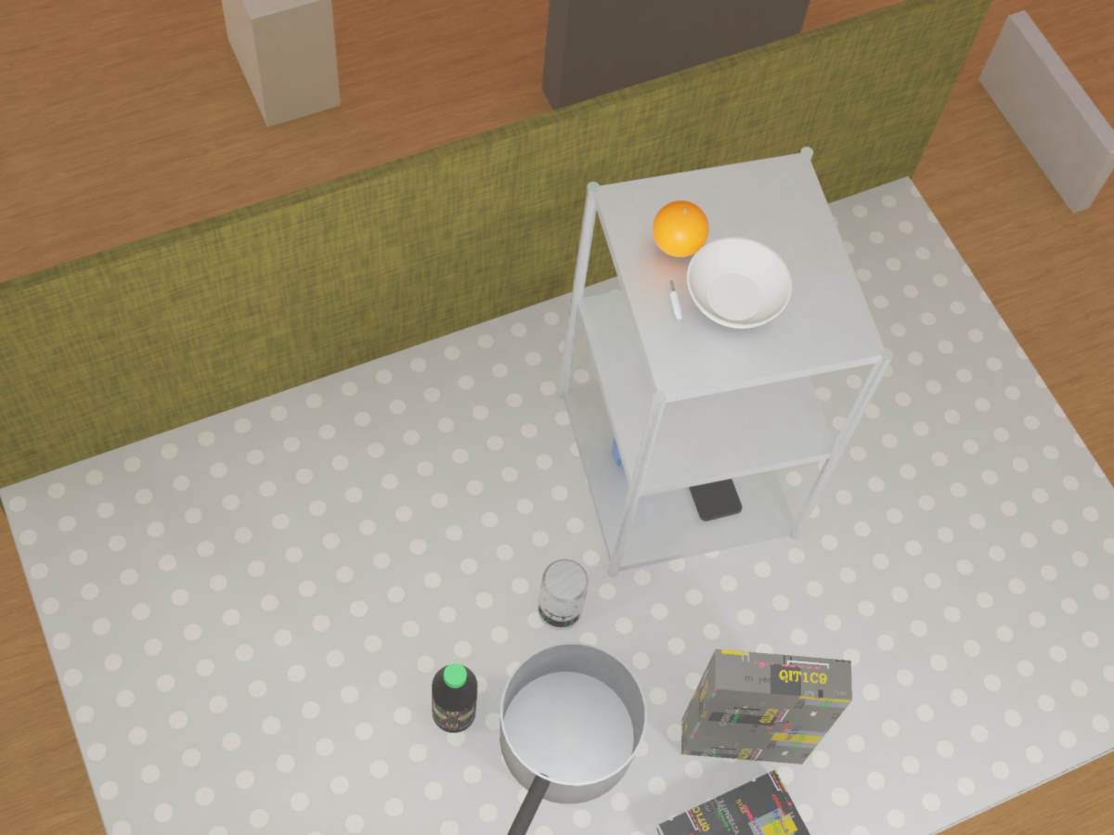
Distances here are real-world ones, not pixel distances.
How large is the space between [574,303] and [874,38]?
0.599 meters

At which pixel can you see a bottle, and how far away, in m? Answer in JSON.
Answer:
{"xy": [454, 698], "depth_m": 2.084}

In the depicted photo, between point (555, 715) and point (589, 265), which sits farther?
point (589, 265)

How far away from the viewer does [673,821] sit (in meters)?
2.134

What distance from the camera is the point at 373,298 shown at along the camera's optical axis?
7.584 ft

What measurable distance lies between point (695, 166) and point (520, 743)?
35.70 inches

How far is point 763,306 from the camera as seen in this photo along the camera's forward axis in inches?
74.83

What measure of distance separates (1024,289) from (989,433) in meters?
1.087

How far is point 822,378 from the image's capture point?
2511mm

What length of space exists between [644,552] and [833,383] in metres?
0.445

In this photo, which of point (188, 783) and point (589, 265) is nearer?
point (188, 783)

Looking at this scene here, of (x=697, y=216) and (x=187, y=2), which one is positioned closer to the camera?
(x=697, y=216)

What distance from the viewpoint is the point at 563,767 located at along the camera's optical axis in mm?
2182

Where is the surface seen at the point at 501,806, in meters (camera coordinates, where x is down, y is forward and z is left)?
(0.541, 2.155, 0.077)

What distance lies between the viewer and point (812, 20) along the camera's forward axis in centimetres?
379.3

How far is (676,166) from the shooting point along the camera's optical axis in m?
2.357

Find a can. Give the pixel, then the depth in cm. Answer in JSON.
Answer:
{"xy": [563, 594], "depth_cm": 217.7}

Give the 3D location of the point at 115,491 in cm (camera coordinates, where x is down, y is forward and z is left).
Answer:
(11.1, 233.5, 66.4)

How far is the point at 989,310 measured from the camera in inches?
102.16
